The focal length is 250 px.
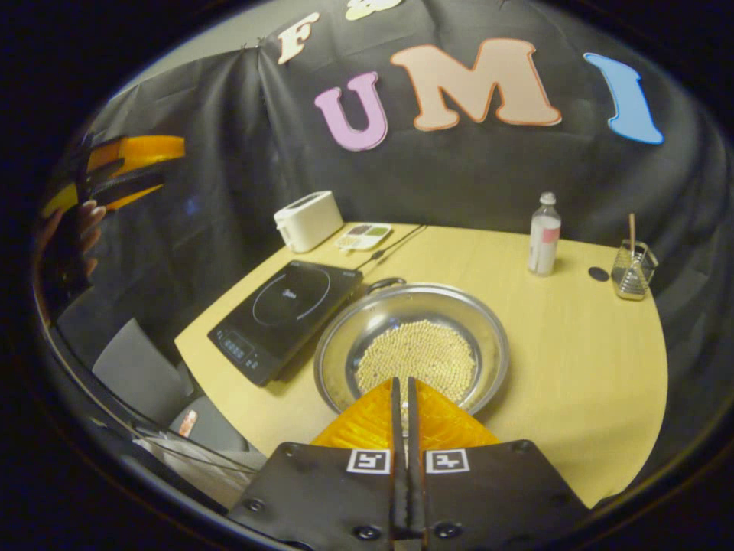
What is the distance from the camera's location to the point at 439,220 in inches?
27.90

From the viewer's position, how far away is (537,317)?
352 millimetres

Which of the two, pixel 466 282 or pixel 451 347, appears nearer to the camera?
pixel 451 347

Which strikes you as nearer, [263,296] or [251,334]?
[251,334]

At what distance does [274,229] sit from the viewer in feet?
3.165

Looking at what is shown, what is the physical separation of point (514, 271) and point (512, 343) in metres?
0.217

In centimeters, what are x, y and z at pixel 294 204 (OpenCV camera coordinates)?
(-26.2, -28.1, 81.3)

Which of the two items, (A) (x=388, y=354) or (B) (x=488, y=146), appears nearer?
(A) (x=388, y=354)

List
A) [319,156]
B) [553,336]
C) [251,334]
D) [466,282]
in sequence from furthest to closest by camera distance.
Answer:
[319,156], [466,282], [251,334], [553,336]

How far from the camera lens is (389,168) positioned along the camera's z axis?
0.672 metres

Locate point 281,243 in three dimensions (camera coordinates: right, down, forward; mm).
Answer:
(-364, -151, 990)

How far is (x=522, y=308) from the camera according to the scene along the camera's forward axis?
1.255 feet

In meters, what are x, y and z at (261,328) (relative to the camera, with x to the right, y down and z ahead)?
(-0.211, 0.115, 0.442)

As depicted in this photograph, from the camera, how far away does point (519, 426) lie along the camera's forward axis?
21.4 cm

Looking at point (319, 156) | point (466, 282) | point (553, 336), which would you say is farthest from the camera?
point (319, 156)

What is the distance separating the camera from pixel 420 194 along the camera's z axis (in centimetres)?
68.2

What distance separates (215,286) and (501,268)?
99.0 centimetres

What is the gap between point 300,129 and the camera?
0.725 metres

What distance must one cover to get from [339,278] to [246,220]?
0.632 meters

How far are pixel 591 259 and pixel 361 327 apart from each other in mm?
565

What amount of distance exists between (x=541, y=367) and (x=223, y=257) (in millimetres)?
1053

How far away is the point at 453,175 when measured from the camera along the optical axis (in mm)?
577

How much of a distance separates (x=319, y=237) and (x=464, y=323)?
2.048ft
